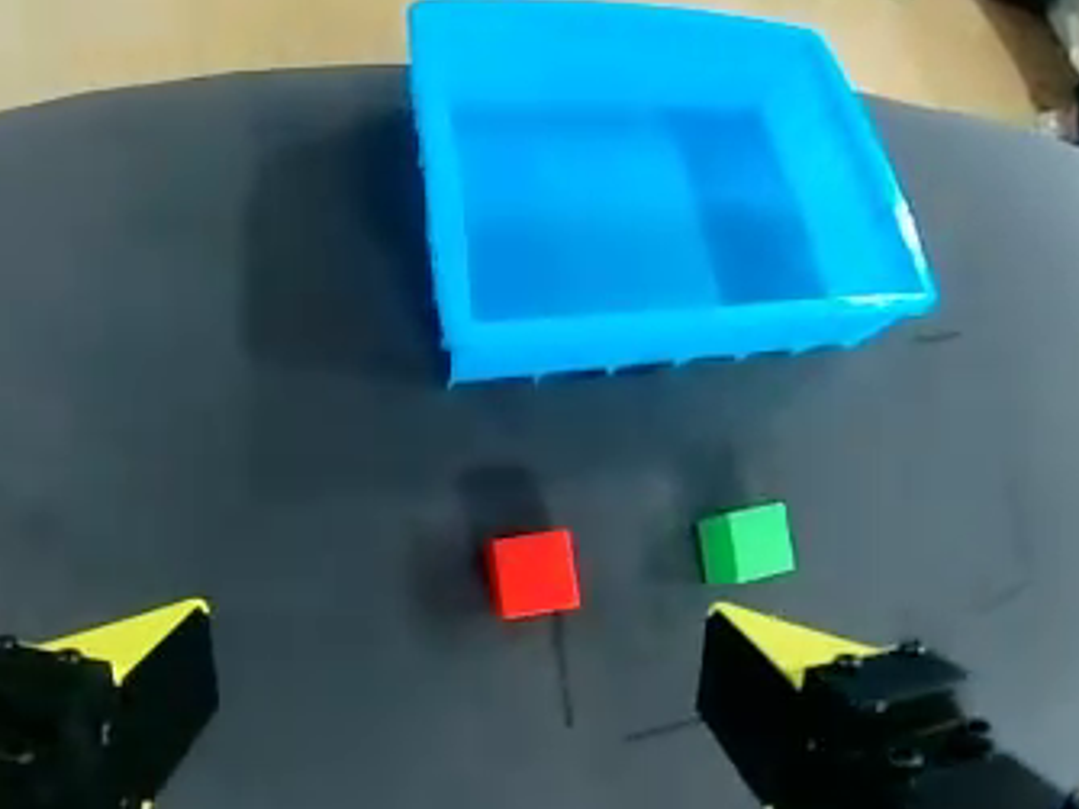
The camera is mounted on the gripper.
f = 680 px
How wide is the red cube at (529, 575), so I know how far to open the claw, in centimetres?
Close to 3.5 cm.
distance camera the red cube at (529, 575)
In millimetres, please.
About 242 mm from the camera.
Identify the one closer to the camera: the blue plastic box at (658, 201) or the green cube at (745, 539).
It's the green cube.
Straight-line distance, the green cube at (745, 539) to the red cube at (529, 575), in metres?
Around 0.092 m.
